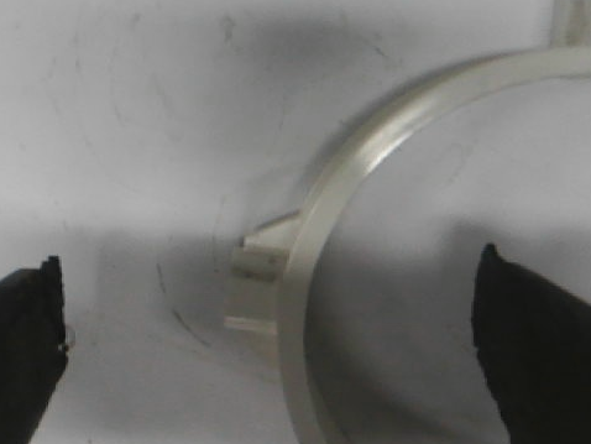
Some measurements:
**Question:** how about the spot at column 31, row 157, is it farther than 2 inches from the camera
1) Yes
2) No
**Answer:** 1

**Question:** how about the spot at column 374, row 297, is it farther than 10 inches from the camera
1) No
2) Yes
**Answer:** 1

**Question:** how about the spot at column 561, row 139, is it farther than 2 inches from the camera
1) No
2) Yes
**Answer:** 2

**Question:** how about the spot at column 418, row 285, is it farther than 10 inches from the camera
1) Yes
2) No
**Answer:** 2

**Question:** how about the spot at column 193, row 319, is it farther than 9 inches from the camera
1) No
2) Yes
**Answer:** 1

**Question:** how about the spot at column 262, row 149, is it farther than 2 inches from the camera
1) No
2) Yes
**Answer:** 2

